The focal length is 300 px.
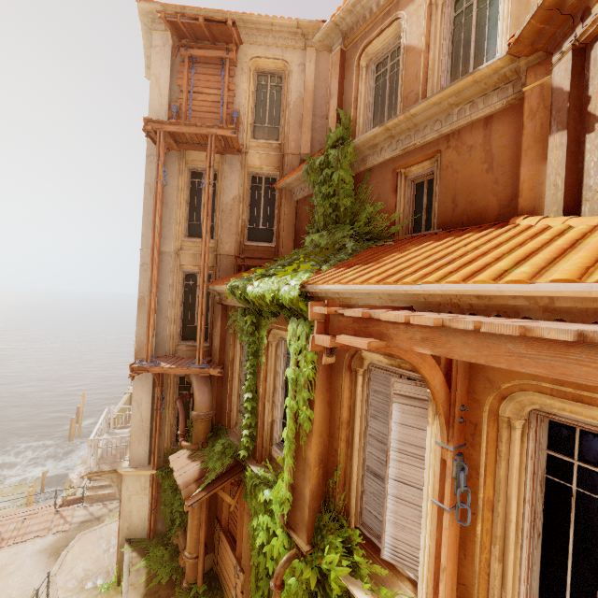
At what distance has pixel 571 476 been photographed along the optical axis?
2.92 meters

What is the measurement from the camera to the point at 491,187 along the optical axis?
5.44 m

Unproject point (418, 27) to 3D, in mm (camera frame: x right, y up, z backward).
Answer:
(2703, 6160, -6785)

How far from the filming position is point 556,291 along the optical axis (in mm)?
2250

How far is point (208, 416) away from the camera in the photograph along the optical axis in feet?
29.1

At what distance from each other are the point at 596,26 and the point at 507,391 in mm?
4567

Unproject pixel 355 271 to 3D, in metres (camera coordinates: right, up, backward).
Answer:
(0.89, 0.43, -4.71)

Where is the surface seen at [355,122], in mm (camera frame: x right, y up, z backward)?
(1598, 4979, -8453)

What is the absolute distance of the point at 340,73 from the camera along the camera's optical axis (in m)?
8.79

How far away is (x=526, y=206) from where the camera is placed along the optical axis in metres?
4.71

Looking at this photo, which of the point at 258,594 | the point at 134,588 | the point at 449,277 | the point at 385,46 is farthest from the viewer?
the point at 134,588

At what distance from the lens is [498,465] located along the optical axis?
10.3 feet

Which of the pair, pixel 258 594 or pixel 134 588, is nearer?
pixel 258 594

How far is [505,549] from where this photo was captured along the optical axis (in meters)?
3.08

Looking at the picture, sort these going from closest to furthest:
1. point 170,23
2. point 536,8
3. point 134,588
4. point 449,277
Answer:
point 449,277 < point 536,8 < point 134,588 < point 170,23

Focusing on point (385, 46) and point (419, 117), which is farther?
point (385, 46)

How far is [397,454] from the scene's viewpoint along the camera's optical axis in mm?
4188

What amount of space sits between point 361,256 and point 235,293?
3.22 meters

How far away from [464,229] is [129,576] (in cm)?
1331

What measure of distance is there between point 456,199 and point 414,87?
299cm

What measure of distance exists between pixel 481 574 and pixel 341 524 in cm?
229

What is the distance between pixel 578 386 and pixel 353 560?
4.13m

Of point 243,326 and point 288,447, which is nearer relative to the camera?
point 288,447
